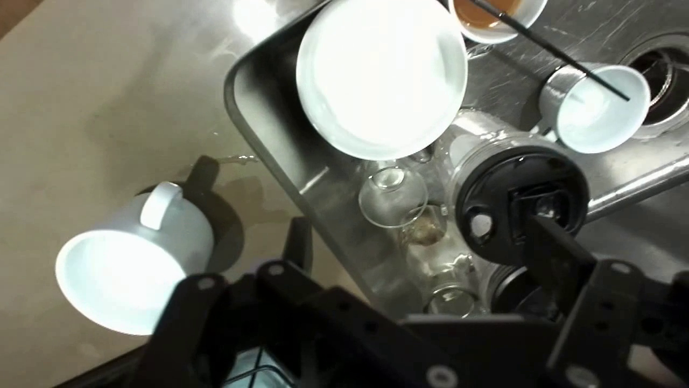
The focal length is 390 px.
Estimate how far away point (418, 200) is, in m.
0.47
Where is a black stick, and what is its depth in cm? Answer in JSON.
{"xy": [596, 78], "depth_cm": 37.4}
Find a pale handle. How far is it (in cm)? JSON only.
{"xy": [166, 193], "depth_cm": 25.5}
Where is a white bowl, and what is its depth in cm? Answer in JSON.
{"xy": [381, 61], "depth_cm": 36.7}
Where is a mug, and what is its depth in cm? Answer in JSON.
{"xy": [594, 120], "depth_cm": 40.7}
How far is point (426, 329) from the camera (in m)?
0.09
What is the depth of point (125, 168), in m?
0.30
